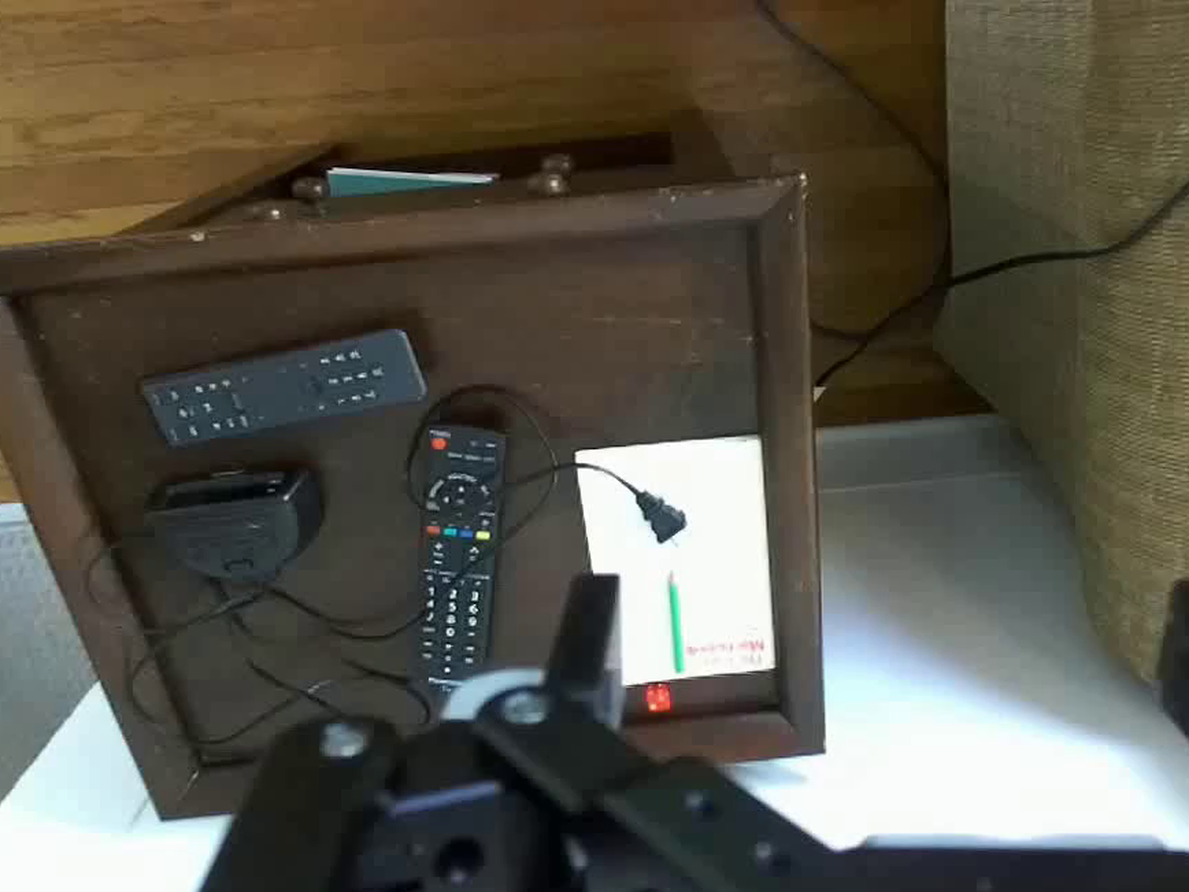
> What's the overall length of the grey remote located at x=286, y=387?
17.3 centimetres
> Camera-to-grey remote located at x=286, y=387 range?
61.8 centimetres
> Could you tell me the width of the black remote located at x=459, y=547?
4.6 centimetres
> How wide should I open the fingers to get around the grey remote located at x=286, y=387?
4.5 centimetres
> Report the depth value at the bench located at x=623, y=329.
63.4 centimetres
